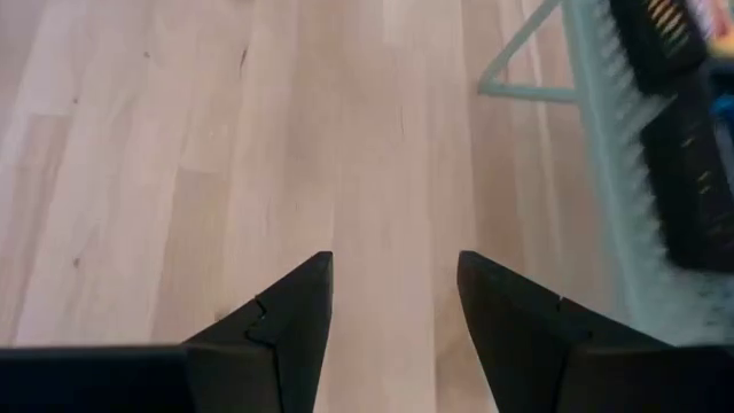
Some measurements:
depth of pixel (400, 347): 0.323 m.
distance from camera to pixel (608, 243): 0.218 m.
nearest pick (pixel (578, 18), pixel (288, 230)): Pixel (578, 18).
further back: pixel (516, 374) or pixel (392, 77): Pixel (392, 77).
